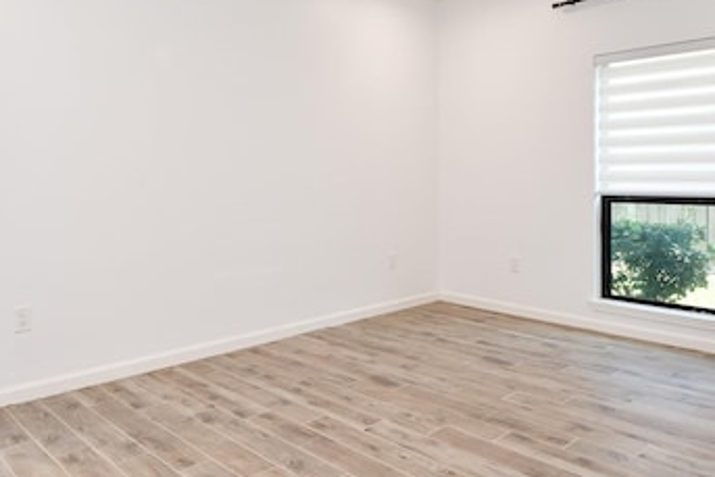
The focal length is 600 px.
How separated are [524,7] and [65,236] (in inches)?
153

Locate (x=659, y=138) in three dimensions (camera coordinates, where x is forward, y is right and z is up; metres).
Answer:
(4.37, 2.12, 0.73)

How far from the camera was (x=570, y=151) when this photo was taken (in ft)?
15.6

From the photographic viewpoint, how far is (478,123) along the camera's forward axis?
524 centimetres

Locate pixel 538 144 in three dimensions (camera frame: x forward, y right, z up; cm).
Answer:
(490, 144, 78)

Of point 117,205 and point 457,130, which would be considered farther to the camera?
point 457,130

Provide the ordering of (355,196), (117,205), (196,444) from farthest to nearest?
(355,196), (117,205), (196,444)

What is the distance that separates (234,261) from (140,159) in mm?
959

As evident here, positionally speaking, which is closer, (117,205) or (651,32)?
(117,205)

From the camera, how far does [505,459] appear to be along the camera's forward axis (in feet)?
8.72

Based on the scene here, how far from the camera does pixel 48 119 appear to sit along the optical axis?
3069 mm

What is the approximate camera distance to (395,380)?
3.58m

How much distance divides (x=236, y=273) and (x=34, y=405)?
4.67ft

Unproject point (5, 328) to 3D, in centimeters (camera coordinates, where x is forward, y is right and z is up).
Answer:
(304, -182, -45)

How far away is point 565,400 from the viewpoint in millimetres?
3320

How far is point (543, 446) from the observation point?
2.78 m

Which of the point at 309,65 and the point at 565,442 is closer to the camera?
the point at 565,442

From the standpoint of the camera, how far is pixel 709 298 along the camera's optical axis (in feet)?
14.2

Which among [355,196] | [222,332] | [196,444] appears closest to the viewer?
[196,444]

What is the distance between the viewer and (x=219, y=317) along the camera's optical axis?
400 cm

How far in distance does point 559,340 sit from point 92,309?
3112mm

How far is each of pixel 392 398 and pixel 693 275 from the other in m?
2.46

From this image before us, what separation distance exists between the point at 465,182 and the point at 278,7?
2.28m
